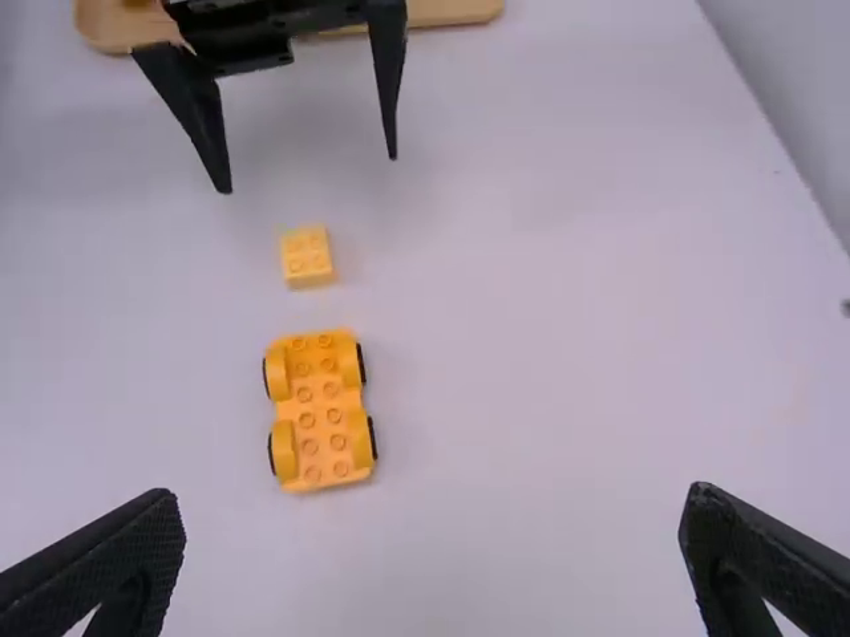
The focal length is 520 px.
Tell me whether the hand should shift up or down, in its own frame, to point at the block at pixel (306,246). down
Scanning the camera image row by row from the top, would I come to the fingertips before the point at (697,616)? yes
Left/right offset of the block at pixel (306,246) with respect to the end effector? left by 8.5 centimeters
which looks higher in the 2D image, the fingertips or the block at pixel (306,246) the block at pixel (306,246)
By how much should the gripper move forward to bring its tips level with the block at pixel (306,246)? 27.4 centimeters
